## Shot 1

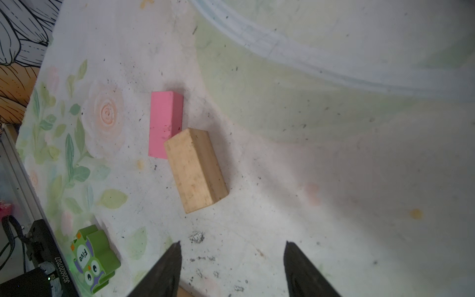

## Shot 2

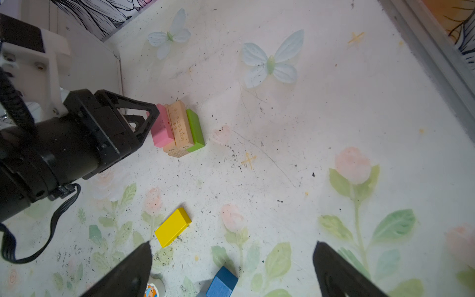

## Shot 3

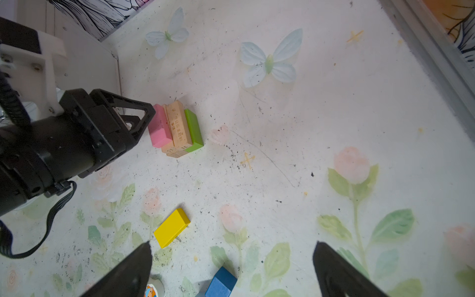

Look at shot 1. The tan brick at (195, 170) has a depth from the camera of 13.1 centimetres.
